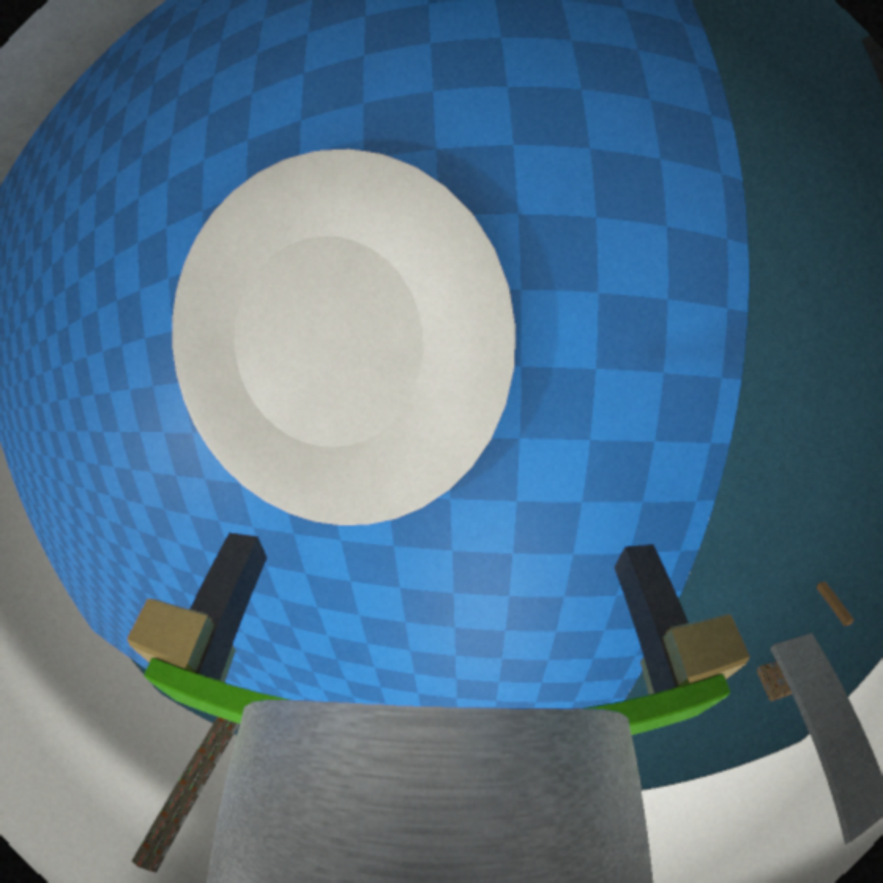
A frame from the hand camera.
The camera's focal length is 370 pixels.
(1) To grab the plate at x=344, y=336, do I steer left or right?
1) left 2) right
Solution: 1) left
(2) Am I, at my fingertips, closer than 0.27 m to point x=601, y=224?
1) Yes 2) No
Solution: 1) Yes
(3) How far are the fingers' ends from point x=158, y=417?
1) 0.27 m 2) 0.14 m 3) 0.07 m 4) 0.03 m
Solution: 1) 0.27 m
(4) Q: lateral offset of point x=540, y=238 from the end effector's fingertips.
1) right: 0.04 m 2) left: 0.04 m
Solution: 1) right: 0.04 m
(5) how far ahead of the gripper tips is the plate along its axis
1) 0.23 m 2) 0.12 m
Solution: 2) 0.12 m
(6) what's the forward distance to point x=540, y=238 from the fingertips along the tool axis
1) 0.12 m 2) 0.07 m
Solution: 1) 0.12 m
